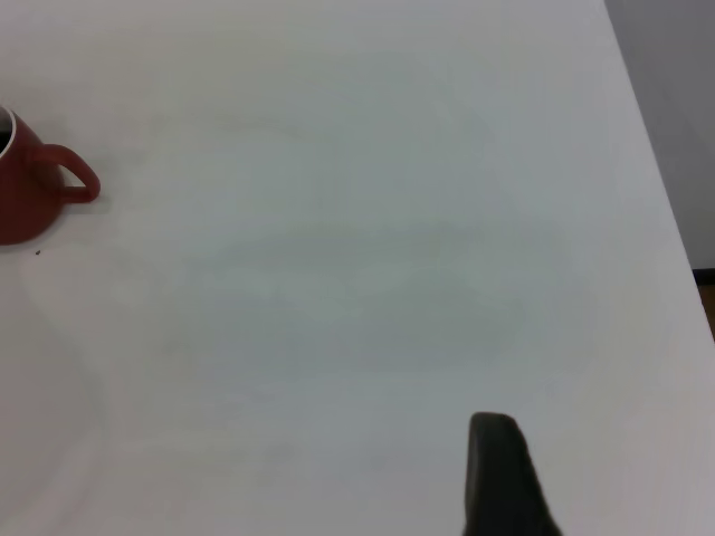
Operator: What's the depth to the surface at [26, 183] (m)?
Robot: about 0.528 m
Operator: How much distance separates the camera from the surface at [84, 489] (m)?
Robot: about 0.463 m
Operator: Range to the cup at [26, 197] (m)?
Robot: about 0.534 m
